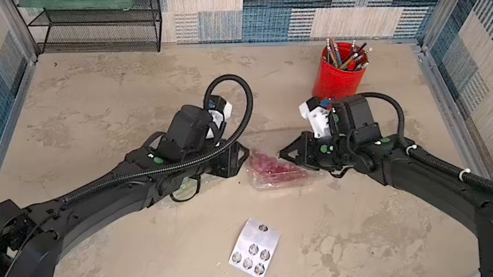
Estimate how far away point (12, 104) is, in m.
1.167
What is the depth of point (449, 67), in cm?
117.3
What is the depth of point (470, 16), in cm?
106.6
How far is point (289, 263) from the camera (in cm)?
83.7
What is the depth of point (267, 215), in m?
0.904
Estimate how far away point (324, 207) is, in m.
0.918
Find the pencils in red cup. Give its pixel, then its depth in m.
(357, 59), 0.985 m
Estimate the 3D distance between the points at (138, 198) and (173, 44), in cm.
74.4
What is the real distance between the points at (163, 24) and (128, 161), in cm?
64.7
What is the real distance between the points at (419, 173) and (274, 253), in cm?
37.5
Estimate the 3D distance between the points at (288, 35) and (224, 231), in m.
0.637
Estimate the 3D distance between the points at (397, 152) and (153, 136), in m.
0.386
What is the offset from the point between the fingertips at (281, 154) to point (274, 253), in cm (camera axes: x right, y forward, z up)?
-2.2, -5.0, -19.2
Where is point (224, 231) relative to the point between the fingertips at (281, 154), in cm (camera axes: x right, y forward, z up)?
-12.3, -0.5, -16.4
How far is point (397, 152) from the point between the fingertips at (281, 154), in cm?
29.0
